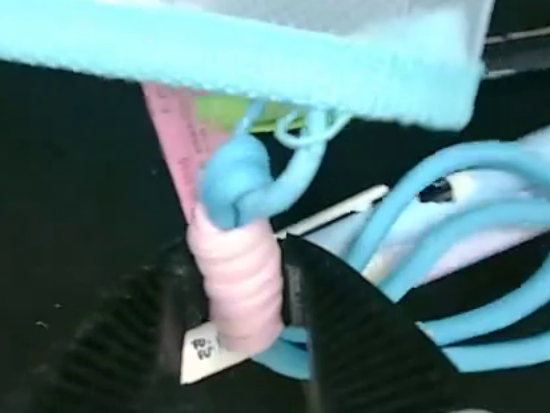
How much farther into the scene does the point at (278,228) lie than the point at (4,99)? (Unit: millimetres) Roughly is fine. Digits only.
21
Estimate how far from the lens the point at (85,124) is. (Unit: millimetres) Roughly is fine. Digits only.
136
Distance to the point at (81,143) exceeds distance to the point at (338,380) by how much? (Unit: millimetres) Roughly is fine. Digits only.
44
